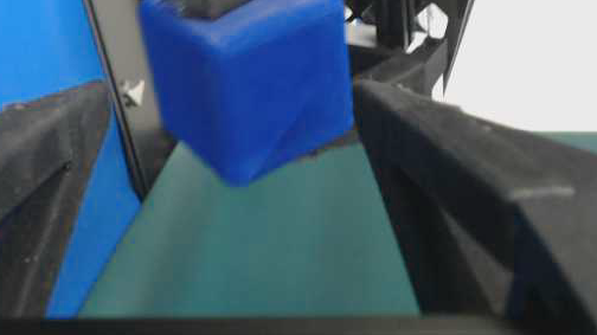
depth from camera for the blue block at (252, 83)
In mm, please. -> 174
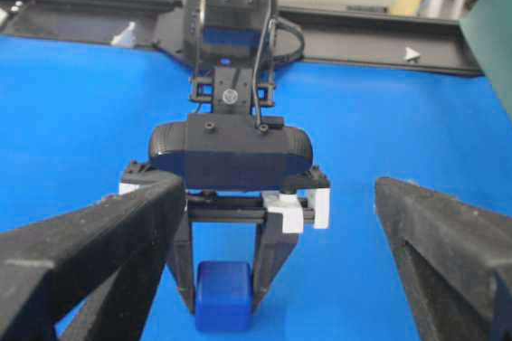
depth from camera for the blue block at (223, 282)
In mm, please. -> 420
